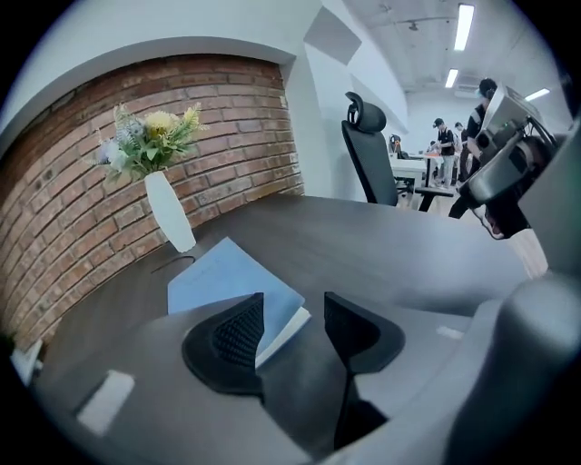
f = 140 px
Prompt: Compared with point (248, 127), is point (274, 267) closer to the camera?
Response: yes

Prompt: Checking: how far is point (346, 314) from my camera right now? [centimetres] No need to be exact. Leave out the unit.
Response: 7

Prompt: Does point (321, 223) sit beyond the 40 centimeters mark from the camera?
Response: no

Prompt: depth from camera for point (378, 267)
[centimetres] No need to be exact. Leave out the unit.
Response: 16

Prompt: distance from camera to point (197, 251)? [centimetres] No need to be exact. Leave out the unit.
Response: 30

Prompt: In this picture, how far from the camera is point (337, 315)? [centimetres] No need to be exact. Leave out the unit.
Response: 7

Prompt: So how far is point (321, 223) from point (337, 315)? [centimetres] No need to be exact. Leave out the unit.
Response: 24

Prompt: What's the distance between point (346, 314) and point (274, 267)? [centimetres] No need to be exact. Leave out the unit.
Response: 15

